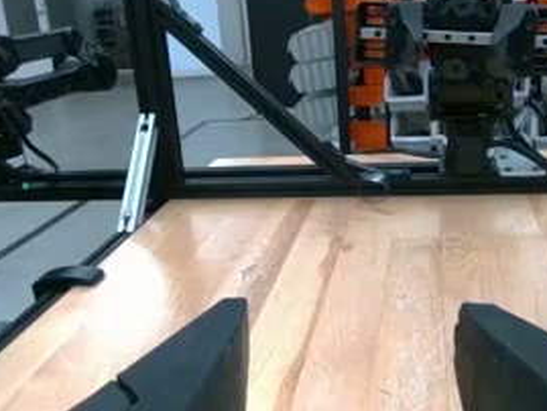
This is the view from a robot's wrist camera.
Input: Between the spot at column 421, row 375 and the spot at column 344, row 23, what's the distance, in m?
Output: Around 2.238m, point to point.
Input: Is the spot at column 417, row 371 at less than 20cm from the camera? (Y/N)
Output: N
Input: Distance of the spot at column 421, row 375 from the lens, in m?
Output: Roughly 0.428m.
